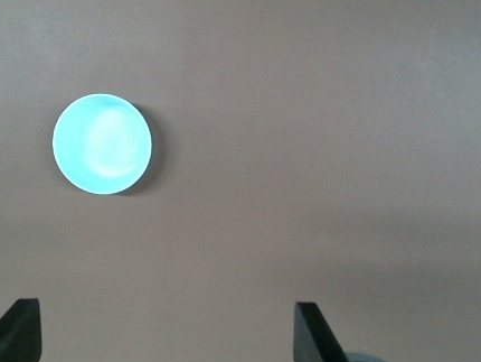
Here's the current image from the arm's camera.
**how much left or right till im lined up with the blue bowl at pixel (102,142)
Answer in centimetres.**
Roughly 11.0 centimetres to the left for the blue bowl at pixel (102,142).

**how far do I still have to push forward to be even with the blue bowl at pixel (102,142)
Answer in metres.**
The blue bowl at pixel (102,142): 0.398 metres.

